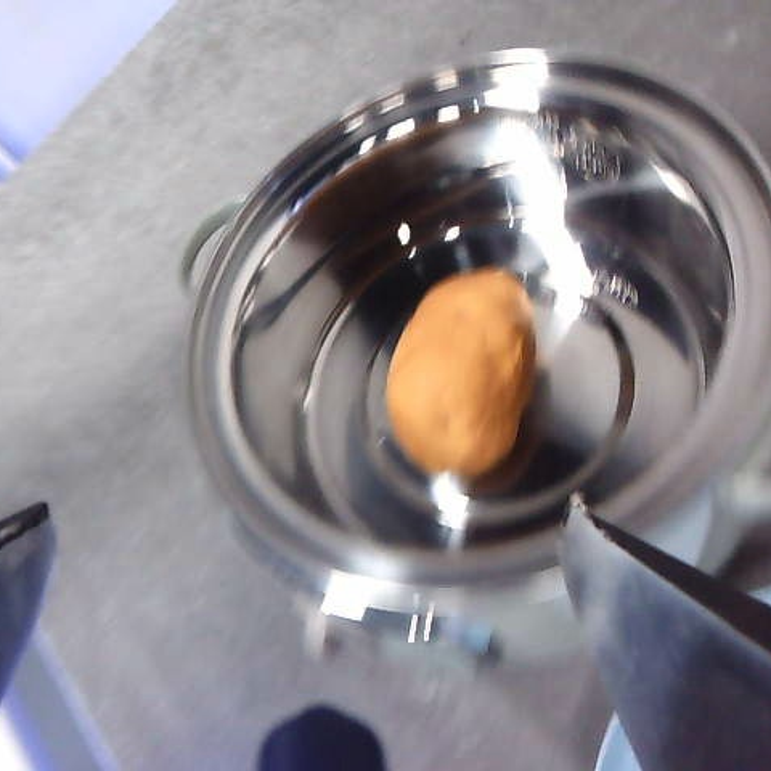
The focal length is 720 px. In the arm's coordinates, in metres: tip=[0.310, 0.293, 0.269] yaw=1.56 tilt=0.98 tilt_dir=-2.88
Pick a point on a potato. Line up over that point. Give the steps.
Potato: at (460, 378)
Spot straight below the gripper: (503, 714)
Gap right in the picture ~ 0.014 m (measured in the arm's xy plane; from this camera angle, the point appears left of the landing spot)
Gap up in the picture ~ 0.112 m
Picture right, in the arm's axes = (cos(yaw), sin(yaw)) = (cos(1.56), sin(1.56)) = (0.011, 1.000)
Picture up, in the arm's axes = (-sin(yaw), cos(yaw)) = (-1.000, 0.011)
Move = gap right * picture right + gap up * picture up = 0.014 * (0.011, 1.000) + 0.112 * (-1.000, 0.011) = (-0.112, 0.015) m
Target = tip + move = (0.310, 0.293) + (-0.112, 0.015) = (0.198, 0.308) m
Length of the move = sqrt((-0.112)**2 + 0.015**2) = 0.113 m
Lined up before moving (within 0.02 m)? 0.113 >= 0.02, so no
